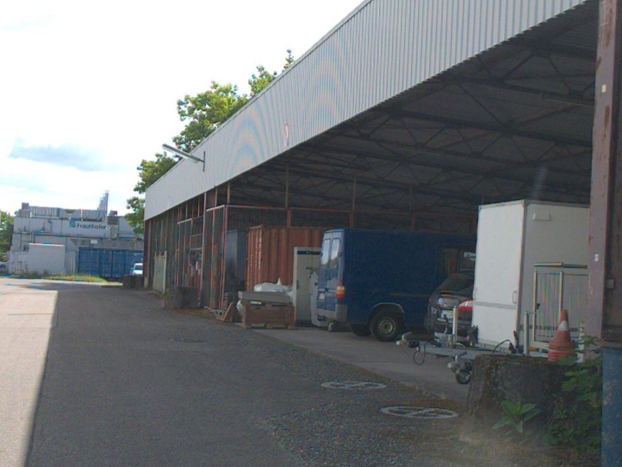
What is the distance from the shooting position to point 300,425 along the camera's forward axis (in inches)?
396

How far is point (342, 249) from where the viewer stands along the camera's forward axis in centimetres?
2197

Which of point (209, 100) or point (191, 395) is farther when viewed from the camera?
point (209, 100)

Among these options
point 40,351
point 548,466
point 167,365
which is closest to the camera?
point 548,466

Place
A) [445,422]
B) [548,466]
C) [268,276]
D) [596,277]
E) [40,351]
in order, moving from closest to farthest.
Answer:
[548,466], [596,277], [445,422], [40,351], [268,276]

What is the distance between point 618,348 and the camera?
7627 millimetres

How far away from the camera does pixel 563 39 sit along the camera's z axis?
700 inches

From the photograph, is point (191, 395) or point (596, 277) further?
point (191, 395)

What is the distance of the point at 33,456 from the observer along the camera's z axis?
7.87m

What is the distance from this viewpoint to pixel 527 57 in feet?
63.3

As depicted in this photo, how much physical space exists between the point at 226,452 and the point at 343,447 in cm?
104

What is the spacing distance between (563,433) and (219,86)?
64.7 m

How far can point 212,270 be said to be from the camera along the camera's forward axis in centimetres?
3327

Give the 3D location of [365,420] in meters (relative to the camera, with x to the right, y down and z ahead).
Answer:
(0.54, 1.78, 10.34)

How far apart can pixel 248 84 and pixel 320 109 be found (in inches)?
1996

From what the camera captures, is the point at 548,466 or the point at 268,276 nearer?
the point at 548,466

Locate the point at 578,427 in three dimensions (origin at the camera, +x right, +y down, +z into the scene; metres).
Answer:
(2.21, 1.53, 8.76)

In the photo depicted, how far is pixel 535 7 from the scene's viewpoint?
10.9 meters

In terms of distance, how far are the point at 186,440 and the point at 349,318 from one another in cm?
1317

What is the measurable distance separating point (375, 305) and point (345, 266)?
101 cm

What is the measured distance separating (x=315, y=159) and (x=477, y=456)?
28923 millimetres

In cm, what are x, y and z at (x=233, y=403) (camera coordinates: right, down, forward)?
(-87, 182, 1146)

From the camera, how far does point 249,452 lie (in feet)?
27.6
